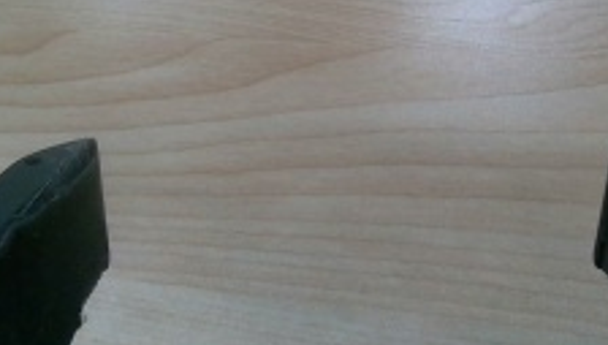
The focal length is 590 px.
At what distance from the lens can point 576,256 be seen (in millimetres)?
133

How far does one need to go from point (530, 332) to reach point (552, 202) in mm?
34

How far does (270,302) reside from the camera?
0.13m

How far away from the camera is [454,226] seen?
14.0 centimetres

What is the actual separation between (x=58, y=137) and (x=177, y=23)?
56mm

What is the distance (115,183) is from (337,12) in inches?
3.52

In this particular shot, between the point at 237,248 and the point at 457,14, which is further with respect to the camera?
the point at 457,14

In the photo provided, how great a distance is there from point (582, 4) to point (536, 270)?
0.10m

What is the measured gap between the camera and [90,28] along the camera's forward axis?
20.0 cm

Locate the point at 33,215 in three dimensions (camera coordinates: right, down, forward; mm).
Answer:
(-34, 5, 75)

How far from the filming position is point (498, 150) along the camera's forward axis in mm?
152

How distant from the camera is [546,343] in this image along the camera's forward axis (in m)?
0.12

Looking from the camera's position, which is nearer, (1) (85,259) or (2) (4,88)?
(1) (85,259)

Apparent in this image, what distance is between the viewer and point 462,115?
0.525ft

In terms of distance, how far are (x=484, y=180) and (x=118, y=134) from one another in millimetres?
102

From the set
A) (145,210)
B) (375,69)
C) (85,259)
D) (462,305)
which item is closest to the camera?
(85,259)

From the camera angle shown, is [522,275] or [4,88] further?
[4,88]

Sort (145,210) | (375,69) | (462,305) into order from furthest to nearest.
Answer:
1. (375,69)
2. (145,210)
3. (462,305)

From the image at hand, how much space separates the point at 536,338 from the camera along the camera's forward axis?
123mm

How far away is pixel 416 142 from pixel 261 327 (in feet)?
0.20

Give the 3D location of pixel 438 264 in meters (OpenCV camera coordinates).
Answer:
(0.030, 0.021, 0.135)

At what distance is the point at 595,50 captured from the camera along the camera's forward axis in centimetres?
16.9

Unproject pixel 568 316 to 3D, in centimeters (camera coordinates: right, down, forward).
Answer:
(5.5, 3.0, 12.5)
